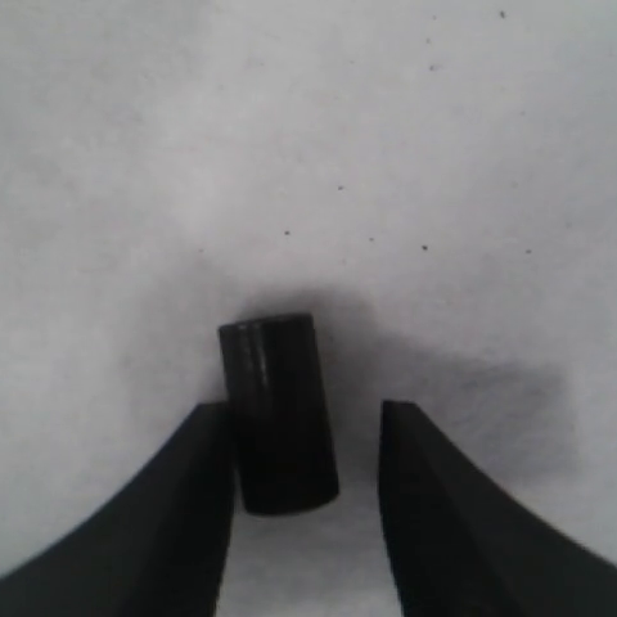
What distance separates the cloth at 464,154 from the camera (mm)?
132 millimetres

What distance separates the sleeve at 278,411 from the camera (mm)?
109 millimetres

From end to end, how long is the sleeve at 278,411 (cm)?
3 centimetres

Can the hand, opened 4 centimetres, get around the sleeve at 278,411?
Yes

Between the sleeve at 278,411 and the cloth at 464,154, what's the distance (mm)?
66 millimetres

